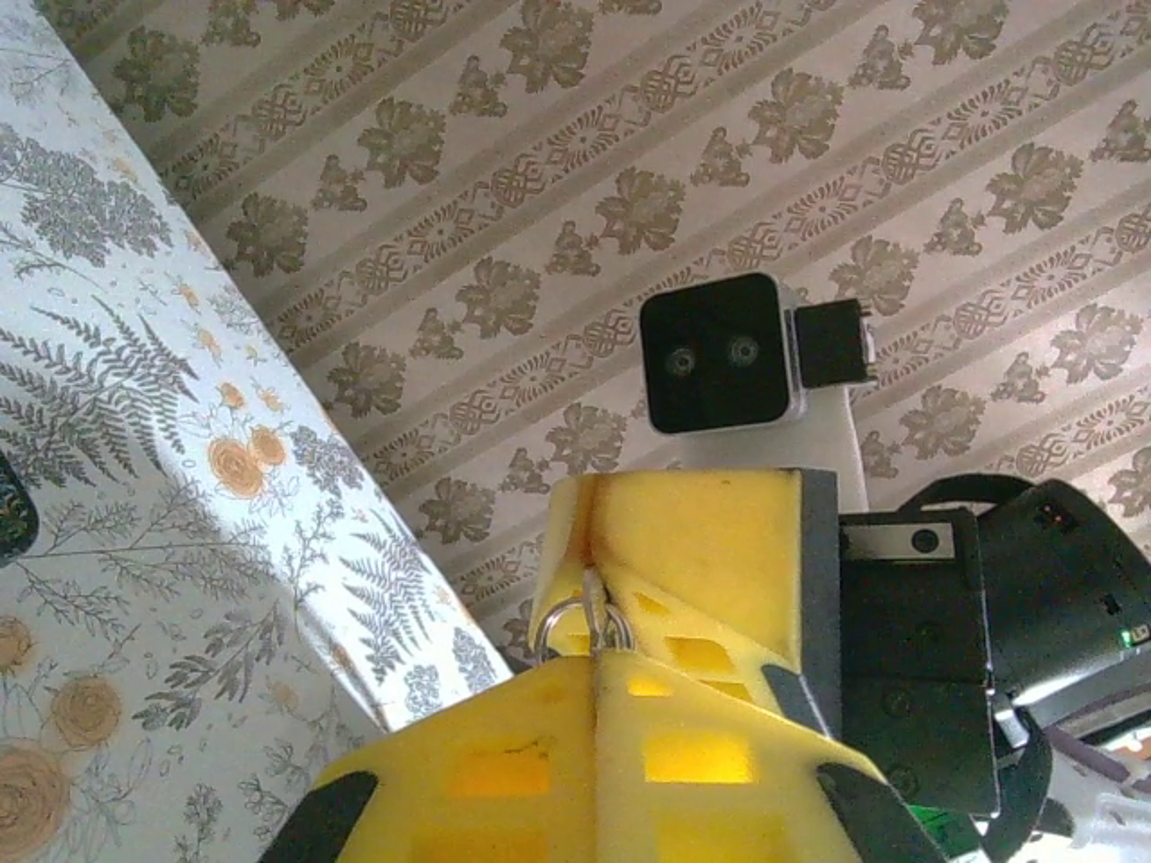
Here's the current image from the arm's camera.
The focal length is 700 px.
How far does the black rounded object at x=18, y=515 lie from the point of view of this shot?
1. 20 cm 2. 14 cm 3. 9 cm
1

